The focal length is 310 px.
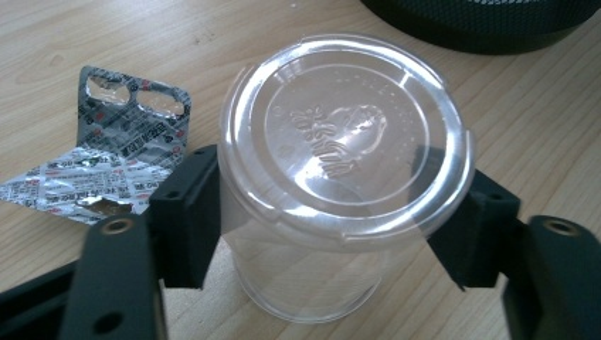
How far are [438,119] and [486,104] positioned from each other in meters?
0.129

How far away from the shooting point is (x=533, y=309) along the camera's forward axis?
0.207 feet

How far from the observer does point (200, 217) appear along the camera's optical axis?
7.7 centimetres

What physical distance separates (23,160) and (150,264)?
0.148 meters

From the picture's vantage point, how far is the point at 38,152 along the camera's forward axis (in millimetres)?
157

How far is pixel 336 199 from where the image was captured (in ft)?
0.242

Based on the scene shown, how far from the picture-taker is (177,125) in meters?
0.145

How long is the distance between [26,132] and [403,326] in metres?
0.210

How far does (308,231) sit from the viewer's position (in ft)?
0.229

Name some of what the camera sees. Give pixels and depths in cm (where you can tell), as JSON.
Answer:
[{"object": "foil blister pack", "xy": [107, 170], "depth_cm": 14.3}, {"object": "clear lidded cup", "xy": [340, 156]}]

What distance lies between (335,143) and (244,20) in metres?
0.166

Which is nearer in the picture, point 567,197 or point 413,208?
point 413,208

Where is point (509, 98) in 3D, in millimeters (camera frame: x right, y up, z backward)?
(128, 44, -187)

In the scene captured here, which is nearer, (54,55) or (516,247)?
(516,247)

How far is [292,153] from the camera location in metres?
0.079

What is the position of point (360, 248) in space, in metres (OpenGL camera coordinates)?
(0.014, -0.018, -0.070)

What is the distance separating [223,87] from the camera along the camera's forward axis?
0.596ft
